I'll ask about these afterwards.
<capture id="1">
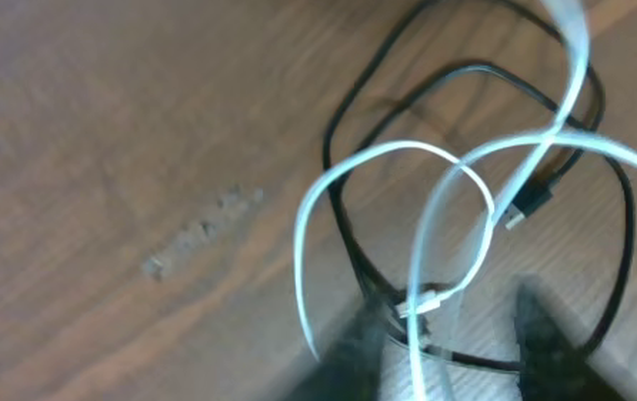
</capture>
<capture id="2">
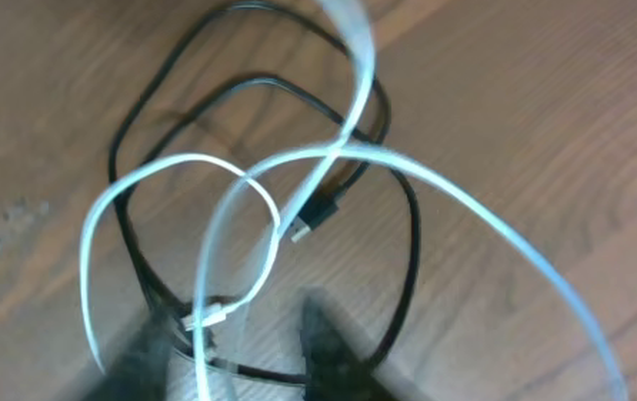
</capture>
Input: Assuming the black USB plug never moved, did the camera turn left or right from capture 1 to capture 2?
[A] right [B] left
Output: [A] right
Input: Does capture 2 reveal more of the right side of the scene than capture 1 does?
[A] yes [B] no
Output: [A] yes
